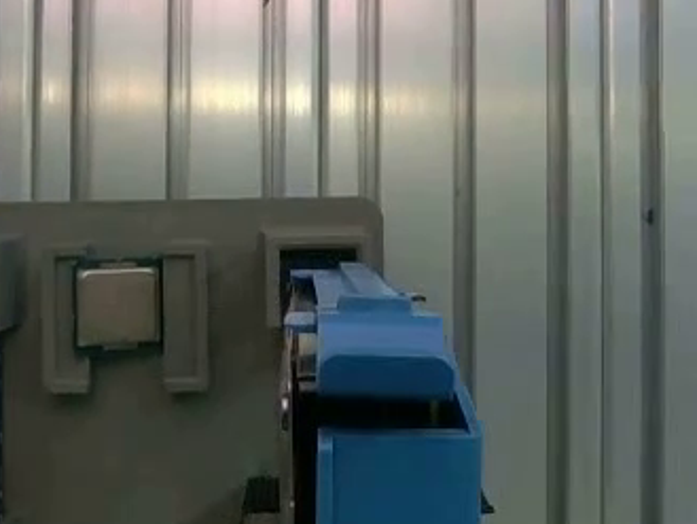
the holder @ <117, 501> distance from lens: 343 millimeters.
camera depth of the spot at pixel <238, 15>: 343 millimeters.
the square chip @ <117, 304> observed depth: 329 millimeters.
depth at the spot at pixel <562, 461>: 366 millimeters.
